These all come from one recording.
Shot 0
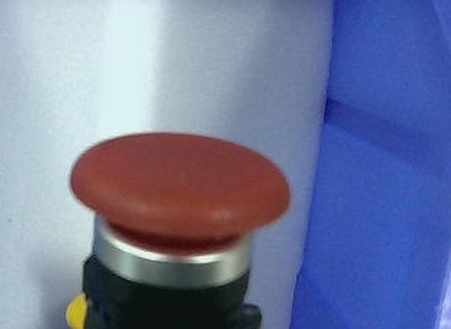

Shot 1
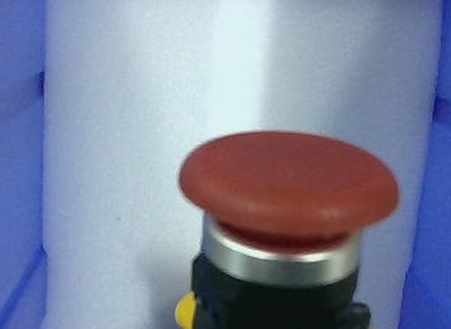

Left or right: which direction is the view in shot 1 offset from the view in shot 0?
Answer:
left
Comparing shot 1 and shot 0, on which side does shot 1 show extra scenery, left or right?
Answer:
left
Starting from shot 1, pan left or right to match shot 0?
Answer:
right
